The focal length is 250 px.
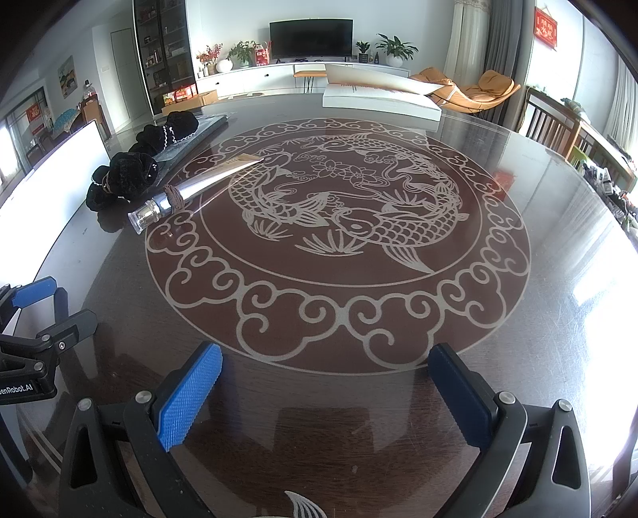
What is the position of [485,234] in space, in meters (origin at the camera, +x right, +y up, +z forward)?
(0.134, 0.032, 0.169)

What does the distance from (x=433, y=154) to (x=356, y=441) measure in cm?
29.3

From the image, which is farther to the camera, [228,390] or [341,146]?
[341,146]

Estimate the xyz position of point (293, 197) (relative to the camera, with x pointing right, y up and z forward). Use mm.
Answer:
(-24, 61, 190)

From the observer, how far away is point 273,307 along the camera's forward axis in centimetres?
13.3

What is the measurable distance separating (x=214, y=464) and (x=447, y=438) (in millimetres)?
113

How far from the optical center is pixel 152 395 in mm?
63

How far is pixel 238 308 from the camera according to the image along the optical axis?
0.132m

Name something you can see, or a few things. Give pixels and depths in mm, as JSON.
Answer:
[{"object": "flat white box", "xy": [379, 100], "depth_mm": 331}, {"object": "fish medallion", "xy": [339, 239], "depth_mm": 163}]

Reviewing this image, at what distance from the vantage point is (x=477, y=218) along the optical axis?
0.181 m

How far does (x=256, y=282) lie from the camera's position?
14.3 centimetres

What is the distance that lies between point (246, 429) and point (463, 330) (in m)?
0.127

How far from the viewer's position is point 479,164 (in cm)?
24.7

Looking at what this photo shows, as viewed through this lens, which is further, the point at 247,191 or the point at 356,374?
the point at 247,191

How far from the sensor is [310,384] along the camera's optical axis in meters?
0.109

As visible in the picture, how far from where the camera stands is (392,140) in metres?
0.267

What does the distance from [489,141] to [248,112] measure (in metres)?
0.431

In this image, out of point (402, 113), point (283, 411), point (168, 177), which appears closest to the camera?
point (283, 411)
